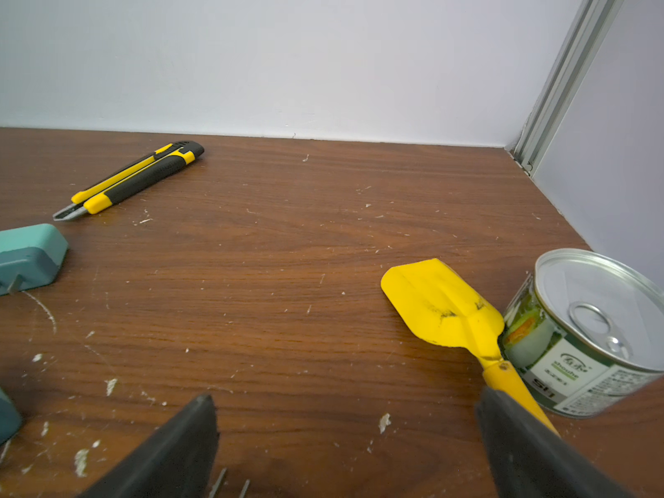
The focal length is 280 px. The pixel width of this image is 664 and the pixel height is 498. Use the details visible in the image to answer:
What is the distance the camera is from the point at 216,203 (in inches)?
13.19

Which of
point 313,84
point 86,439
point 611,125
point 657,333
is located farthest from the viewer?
point 313,84

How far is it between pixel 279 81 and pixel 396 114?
7.03 inches

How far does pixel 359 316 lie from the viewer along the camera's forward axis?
21.8cm

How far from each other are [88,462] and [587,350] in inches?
10.39

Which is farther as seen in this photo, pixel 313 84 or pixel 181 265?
pixel 313 84

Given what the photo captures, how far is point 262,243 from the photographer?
11.13 inches

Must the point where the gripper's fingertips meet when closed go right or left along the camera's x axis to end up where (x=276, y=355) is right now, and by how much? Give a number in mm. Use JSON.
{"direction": "left", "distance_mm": 42}

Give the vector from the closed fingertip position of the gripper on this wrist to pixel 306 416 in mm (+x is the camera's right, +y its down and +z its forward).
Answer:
(-18, 42, 71)

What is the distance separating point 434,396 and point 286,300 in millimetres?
125

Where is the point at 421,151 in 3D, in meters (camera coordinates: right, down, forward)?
(0.148, -0.149, 0.456)

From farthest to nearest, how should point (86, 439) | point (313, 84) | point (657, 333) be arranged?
point (313, 84), point (86, 439), point (657, 333)

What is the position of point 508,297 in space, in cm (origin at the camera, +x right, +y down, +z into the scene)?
(15.1, 3.9, 23.3)

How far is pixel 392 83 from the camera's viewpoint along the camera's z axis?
402 mm

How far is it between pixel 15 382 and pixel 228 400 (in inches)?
5.45

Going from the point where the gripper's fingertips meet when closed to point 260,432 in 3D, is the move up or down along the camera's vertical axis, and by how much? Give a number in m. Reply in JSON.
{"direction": "down", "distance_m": 0.047}

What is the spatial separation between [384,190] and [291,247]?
0.157 m

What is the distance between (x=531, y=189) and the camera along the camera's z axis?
0.372m

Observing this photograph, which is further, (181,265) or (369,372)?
(181,265)

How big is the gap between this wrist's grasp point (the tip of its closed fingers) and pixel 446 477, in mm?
95

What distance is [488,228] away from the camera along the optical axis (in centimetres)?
30.5

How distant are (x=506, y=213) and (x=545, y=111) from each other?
19.2 cm

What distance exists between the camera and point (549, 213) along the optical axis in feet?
1.086

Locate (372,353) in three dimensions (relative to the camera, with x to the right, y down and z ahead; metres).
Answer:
(0.029, 0.069, 0.195)

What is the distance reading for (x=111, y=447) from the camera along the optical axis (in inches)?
6.14

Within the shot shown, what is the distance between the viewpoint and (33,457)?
15.4 centimetres

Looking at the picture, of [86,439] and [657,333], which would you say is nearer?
[657,333]
